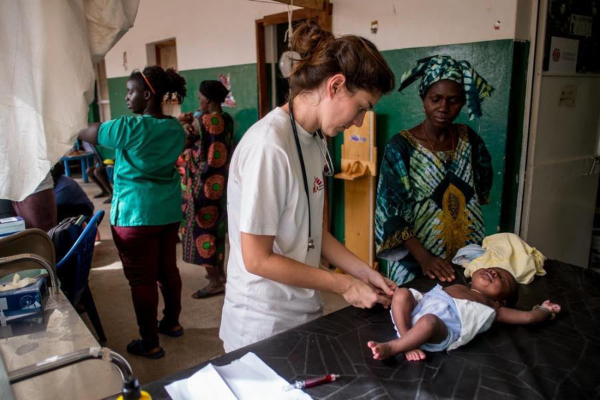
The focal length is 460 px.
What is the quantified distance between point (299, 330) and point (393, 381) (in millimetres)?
327

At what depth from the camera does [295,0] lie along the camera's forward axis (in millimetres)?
3234

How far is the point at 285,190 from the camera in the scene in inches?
50.2

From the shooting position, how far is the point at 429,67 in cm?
204

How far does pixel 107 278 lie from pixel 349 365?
353cm

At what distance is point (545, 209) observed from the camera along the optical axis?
3211 mm

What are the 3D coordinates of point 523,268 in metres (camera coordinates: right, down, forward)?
(0.88, 0.27, 1.79)

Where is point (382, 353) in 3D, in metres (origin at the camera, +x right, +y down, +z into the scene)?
(0.22, 0.41, 1.22)

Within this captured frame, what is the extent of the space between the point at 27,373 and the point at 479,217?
185cm

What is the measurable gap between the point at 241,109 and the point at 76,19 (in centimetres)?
396

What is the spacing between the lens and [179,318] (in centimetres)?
341

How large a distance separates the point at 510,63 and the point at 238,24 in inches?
115

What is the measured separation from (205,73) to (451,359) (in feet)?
15.8

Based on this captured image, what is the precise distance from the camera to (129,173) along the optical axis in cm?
252

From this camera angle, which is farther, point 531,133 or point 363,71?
point 531,133

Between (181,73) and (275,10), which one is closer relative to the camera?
(275,10)

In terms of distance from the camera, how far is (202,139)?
3.43m

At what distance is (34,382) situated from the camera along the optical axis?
131cm

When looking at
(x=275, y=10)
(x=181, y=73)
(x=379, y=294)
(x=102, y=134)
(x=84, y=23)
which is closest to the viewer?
(x=84, y=23)

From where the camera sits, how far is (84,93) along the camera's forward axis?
1067 mm

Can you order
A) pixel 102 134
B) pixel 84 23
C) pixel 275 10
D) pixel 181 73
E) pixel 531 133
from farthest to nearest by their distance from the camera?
pixel 181 73
pixel 275 10
pixel 531 133
pixel 102 134
pixel 84 23

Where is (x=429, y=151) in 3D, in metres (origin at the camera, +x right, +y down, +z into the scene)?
(0.57, -0.21, 1.99)

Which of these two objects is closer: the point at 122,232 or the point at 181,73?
the point at 122,232
